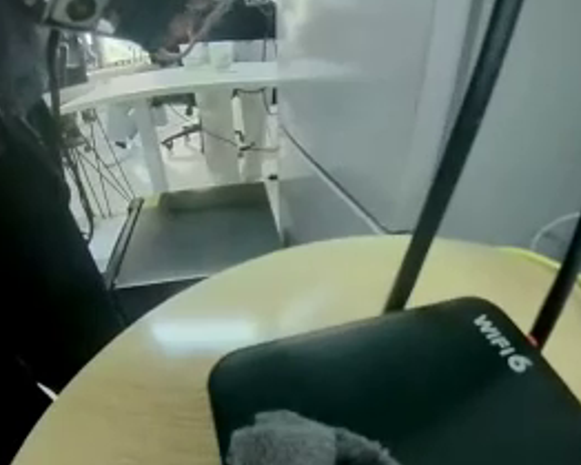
| depth to the spot at pixel column 515, row 167 | 40.5 centimetres. |
| the router seen at column 486, row 419 distance from lens | 11.6 centimetres. |
| depth of the grey cloth seen at column 316, row 461 | 8.9 centimetres. |
| the spot at pixel column 433, row 56 z-depth | 29.1 centimetres. |
| farther object (the spot at pixel column 149, row 342 | the spot at pixel column 280, row 344) | The spot at pixel column 149, row 342. |
| the spot at pixel column 329, row 56 z distance from camera | 48.3 centimetres. |
